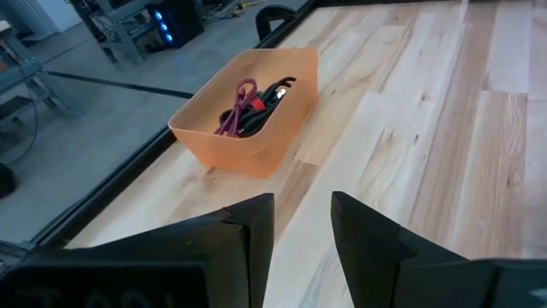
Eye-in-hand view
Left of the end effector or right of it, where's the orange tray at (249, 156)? The orange tray at (249, 156)? left.
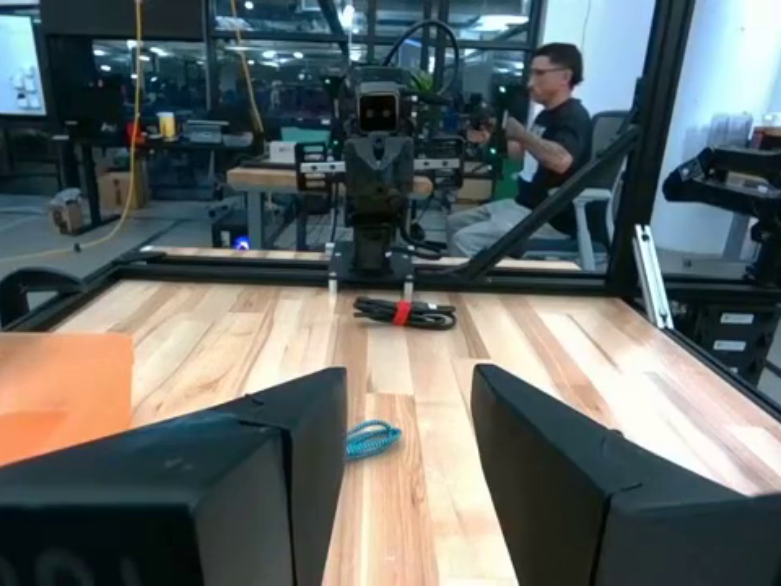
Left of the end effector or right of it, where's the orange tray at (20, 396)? The orange tray at (20, 396)? left.
